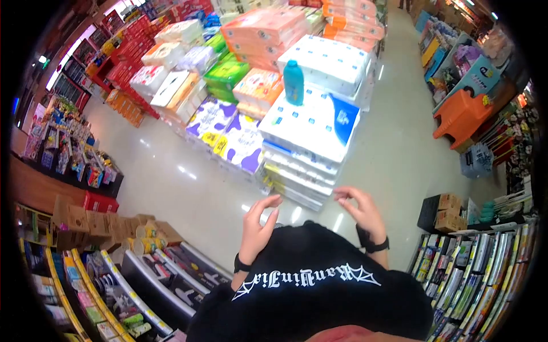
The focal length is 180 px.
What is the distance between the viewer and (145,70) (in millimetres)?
853

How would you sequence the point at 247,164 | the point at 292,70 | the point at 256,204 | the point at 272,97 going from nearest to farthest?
1. the point at 256,204
2. the point at 292,70
3. the point at 272,97
4. the point at 247,164

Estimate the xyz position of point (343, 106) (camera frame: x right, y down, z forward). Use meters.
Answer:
(0.261, -0.261, 0.630)

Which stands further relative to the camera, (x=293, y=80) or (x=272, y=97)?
(x=272, y=97)

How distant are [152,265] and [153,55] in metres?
1.471

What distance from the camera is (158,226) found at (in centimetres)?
126.2

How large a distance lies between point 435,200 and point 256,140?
65.60 inches

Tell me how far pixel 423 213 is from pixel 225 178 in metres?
1.989

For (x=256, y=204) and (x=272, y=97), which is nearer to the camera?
(x=256, y=204)

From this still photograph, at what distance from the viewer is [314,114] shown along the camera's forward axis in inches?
24.69

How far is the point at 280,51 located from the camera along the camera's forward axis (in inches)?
26.35

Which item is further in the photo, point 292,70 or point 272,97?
point 272,97

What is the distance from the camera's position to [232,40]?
698 mm

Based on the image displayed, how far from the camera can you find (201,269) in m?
1.126

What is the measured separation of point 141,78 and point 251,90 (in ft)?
2.988

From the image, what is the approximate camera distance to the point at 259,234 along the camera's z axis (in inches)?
12.68

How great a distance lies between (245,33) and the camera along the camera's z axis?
630 mm

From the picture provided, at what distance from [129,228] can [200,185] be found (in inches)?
38.56

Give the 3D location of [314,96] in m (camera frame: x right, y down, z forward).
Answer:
(0.148, -0.305, 0.651)

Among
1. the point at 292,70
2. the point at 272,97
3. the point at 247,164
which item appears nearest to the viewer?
the point at 292,70

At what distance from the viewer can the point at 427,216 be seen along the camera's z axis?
119.9 cm

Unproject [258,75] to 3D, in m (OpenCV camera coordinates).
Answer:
(-0.102, -0.503, 0.810)

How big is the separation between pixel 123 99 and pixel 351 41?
2599 mm
